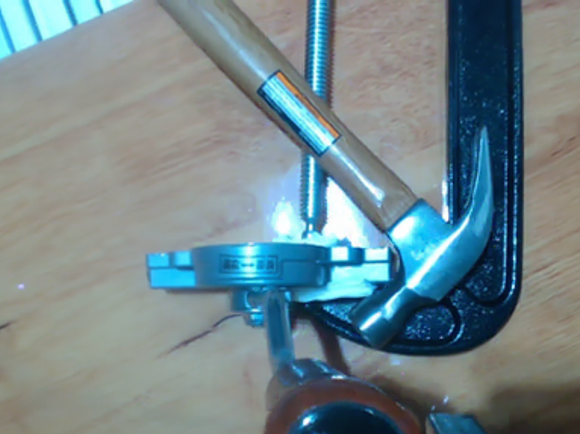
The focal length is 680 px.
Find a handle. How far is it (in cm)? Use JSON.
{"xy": [217, 24], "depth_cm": 40.9}
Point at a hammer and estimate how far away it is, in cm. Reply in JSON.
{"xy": [439, 248], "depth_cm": 39.6}
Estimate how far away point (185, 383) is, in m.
0.449
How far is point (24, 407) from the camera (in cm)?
45.5
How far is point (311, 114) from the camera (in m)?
0.402
